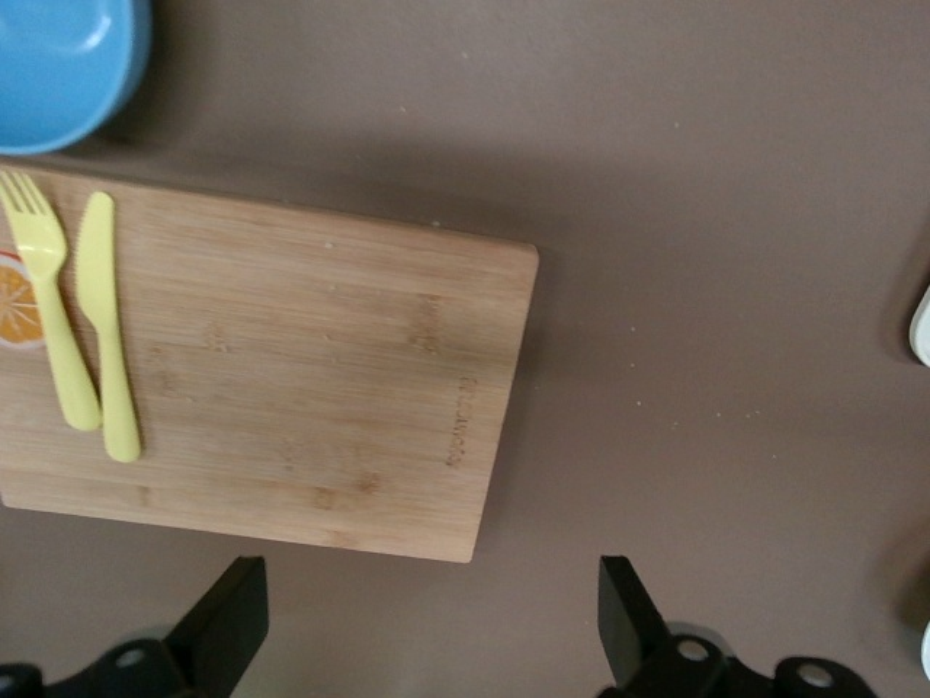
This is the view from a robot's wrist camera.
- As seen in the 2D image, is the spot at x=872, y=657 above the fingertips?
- No.
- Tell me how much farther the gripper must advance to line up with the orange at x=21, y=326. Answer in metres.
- Approximately 0.164 metres.
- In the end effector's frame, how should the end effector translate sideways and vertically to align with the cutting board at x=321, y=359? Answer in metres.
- It's 0.079 metres to the left and 0.044 metres up in the gripper's frame.
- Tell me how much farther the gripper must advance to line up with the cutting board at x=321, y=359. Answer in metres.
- Approximately 0.178 metres.
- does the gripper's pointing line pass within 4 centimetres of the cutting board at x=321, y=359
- no
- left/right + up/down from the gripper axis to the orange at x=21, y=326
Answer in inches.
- Aligning the claw with the orange at x=21, y=326 in the gripper's frame takes 9.8 inches to the left and 2.5 inches up.
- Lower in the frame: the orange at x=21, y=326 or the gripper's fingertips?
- The gripper's fingertips are lower in the frame.
